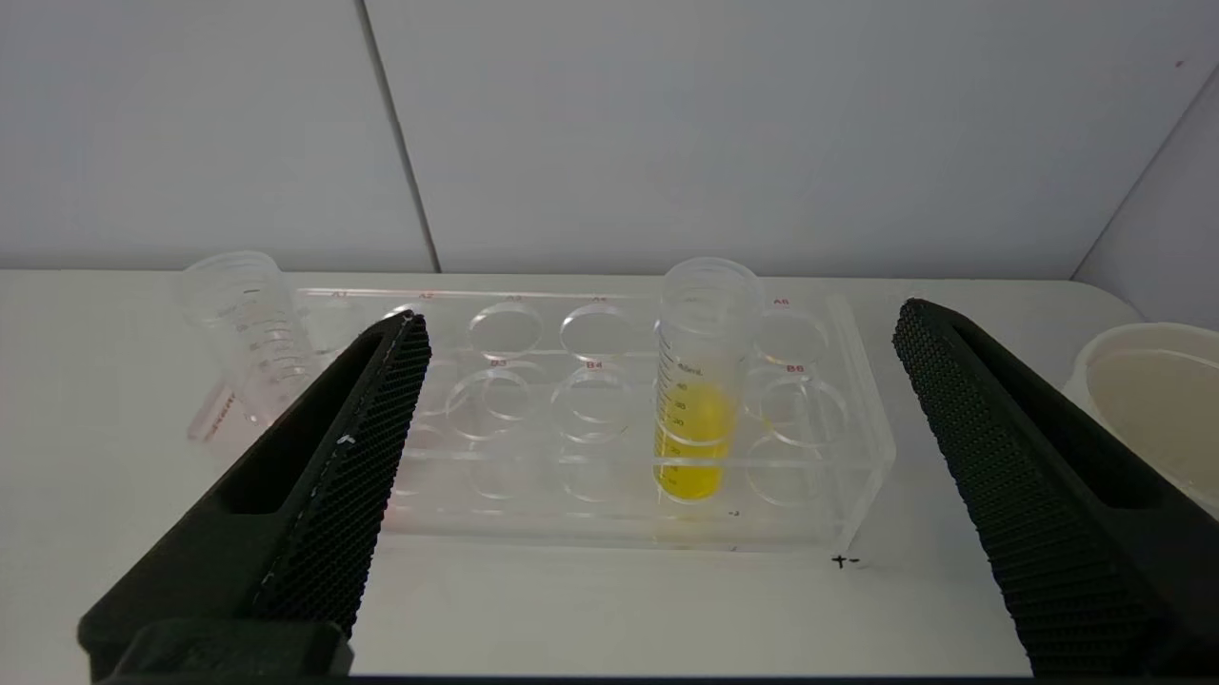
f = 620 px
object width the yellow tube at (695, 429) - 2.6 centimeters
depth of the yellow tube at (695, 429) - 20.2 centimeters
